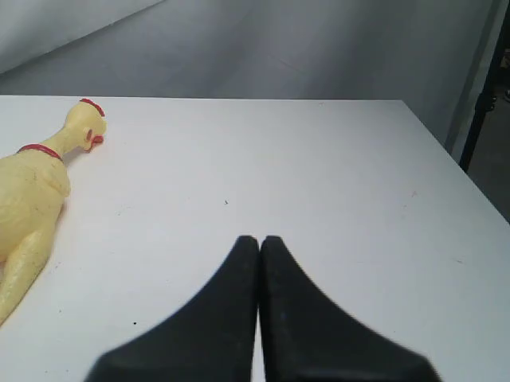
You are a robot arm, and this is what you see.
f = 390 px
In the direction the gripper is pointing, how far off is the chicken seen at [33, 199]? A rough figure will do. Around 22 centimetres.
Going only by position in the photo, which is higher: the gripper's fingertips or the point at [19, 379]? The gripper's fingertips.
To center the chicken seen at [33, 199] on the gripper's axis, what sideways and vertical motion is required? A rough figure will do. Left: 20 centimetres, down: 7 centimetres.
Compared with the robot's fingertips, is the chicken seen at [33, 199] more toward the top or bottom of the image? Top.
